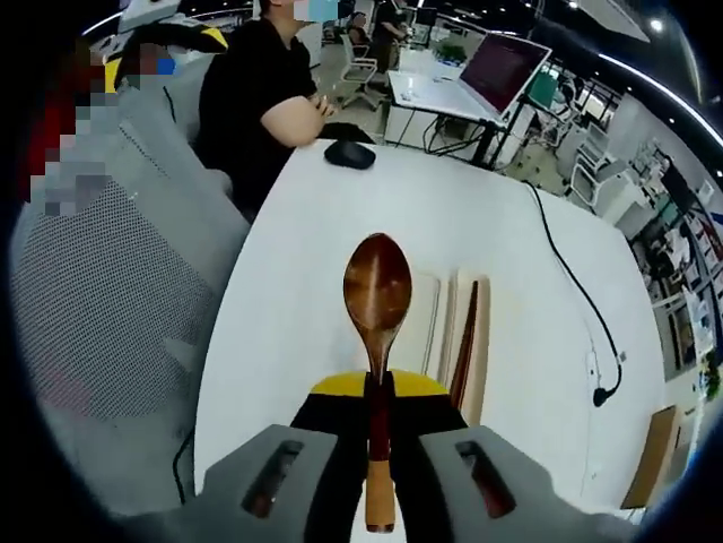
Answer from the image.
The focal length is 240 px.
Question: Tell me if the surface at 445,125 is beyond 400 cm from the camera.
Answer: Nope

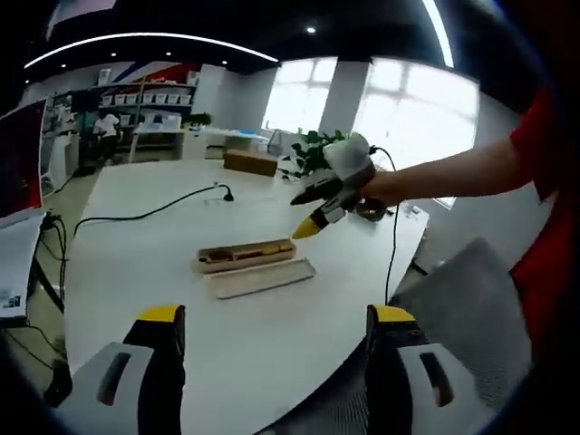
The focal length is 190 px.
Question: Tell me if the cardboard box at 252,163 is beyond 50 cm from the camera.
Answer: Yep

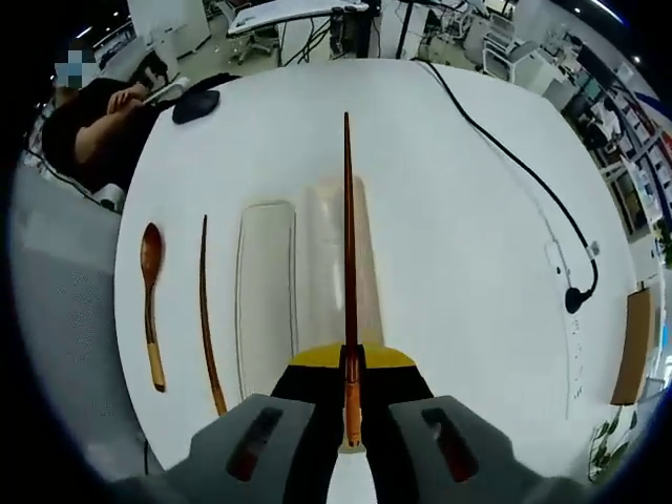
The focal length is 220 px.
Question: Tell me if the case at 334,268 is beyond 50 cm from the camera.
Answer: Nope

